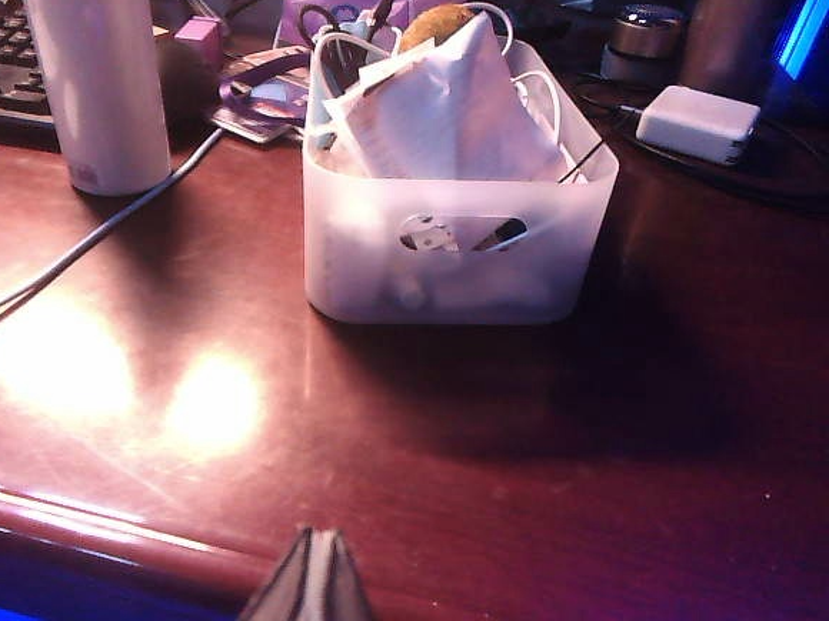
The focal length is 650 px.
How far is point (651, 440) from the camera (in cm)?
28.4
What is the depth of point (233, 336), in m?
0.32
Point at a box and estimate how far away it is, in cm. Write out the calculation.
Location: (402, 250)
Edges: (305, 228), (595, 238)
Size in pixels = sqrt((595 - 305)^2 + (238 - 228)^2) = 290 px
Physical size ≈ 14.0 cm
Depth = focal length * physical size / size in pixels = 650 * 14.0 / 290 = 31.4 cm
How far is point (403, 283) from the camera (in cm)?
31.8
